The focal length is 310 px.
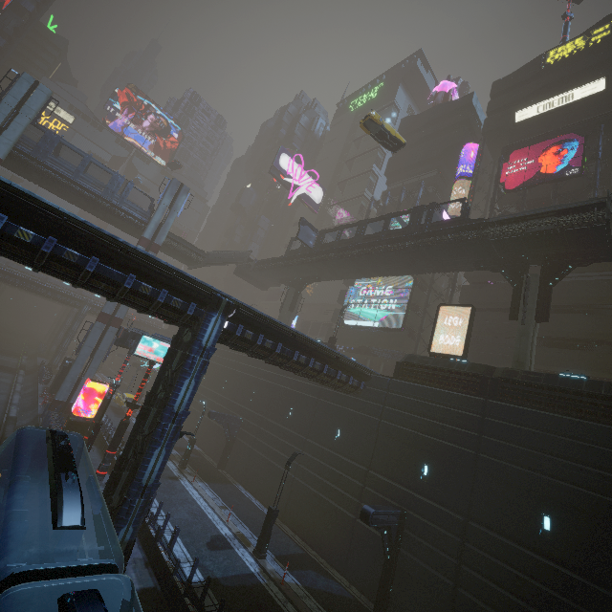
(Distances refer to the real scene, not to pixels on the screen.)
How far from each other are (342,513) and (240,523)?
22.1ft

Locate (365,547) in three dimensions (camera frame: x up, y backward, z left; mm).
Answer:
(-14117, -17891, -3494)

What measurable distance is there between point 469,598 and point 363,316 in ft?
91.4

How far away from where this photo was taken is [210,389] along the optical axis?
3753cm

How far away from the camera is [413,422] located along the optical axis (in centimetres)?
1880

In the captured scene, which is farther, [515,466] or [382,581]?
[382,581]

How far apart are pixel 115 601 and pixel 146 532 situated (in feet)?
37.0

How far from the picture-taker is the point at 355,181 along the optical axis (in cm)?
6334

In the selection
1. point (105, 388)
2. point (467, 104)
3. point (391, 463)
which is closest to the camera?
point (391, 463)

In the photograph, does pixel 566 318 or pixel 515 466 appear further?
pixel 566 318

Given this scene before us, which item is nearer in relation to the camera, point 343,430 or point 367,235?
point 343,430

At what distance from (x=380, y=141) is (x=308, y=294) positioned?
3295cm

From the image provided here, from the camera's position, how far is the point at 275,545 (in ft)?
61.8

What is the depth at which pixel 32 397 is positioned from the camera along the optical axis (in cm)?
3294

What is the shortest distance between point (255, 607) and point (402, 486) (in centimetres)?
947

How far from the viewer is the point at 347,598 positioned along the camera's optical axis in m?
16.1

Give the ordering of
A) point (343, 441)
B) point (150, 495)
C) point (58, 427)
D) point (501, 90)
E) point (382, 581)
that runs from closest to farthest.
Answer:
point (150, 495)
point (382, 581)
point (343, 441)
point (58, 427)
point (501, 90)

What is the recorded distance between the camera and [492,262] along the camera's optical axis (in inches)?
921

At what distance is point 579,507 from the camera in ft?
41.6

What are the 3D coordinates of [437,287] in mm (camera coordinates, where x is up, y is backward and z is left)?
(2380, -39062, -16785)

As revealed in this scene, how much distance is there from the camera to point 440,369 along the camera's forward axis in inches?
771

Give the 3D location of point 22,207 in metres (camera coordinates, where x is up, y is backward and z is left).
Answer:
(3.15, -9.84, 9.12)

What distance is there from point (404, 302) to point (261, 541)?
2691cm
